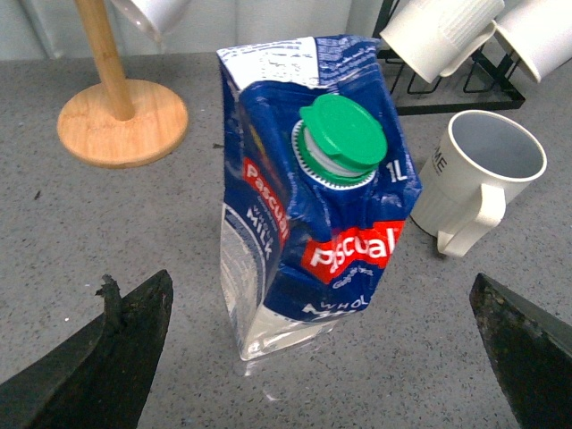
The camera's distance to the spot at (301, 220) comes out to 110 mm.
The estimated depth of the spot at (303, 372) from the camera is 258 mm.
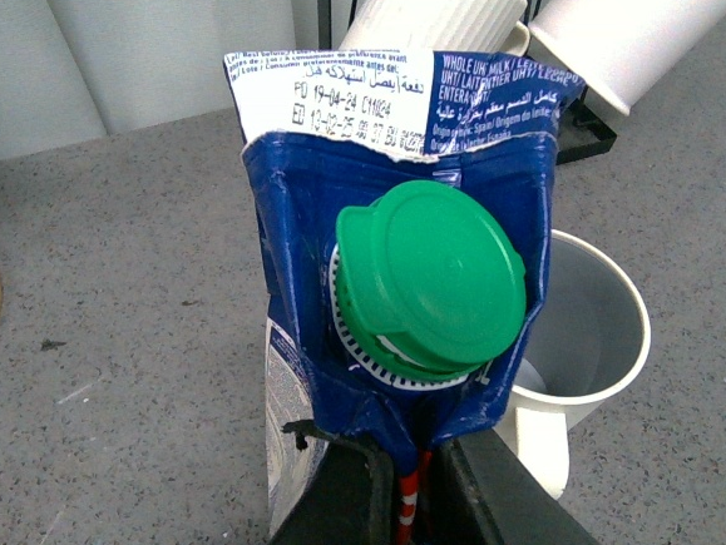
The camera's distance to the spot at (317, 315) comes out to 72 mm.
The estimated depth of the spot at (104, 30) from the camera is 349 mm.
